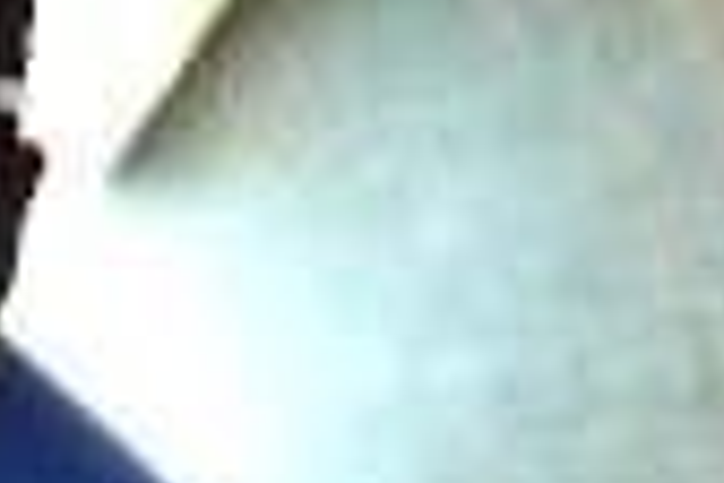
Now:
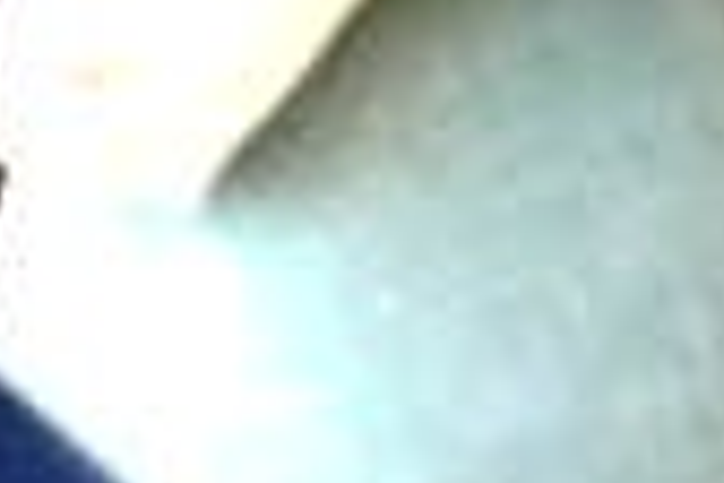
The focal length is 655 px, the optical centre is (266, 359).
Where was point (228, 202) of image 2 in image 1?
[130, 184]
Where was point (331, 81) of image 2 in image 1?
[205, 77]
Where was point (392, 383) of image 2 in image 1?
[256, 348]
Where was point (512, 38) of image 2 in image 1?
[346, 40]
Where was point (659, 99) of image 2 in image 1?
[464, 93]
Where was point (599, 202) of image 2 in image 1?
[414, 188]
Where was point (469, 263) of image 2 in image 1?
[313, 242]
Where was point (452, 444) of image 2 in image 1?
[304, 404]
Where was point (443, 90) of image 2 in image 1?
[292, 86]
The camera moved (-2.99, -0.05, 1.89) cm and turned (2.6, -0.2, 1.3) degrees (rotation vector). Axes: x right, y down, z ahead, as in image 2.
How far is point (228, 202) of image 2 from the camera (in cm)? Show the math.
Match in image 1: (130, 184)
Lens distortion: small
Without the rotation = (130, 184) rotated by (-2.6, 0.2, -1.3) degrees = (130, 219)
Disparity in x = 130 - 228 = -98 px
Pixels from centre = 130 - 266 = -136 px
Depth = (focal length · move right - pixels from centre · move ahead) / disparity = (655 · (-2.99) - (-136) · 1.89) / (-98) = (-1958.45 - (-257.04)) / (-98) = -1701.41 / (-98) = 17.4 cm
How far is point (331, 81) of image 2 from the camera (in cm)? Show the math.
Match in image 1: (205, 77)
Lens distortion: too large to triangulate
Estimated depth ≈ 13.8 cm
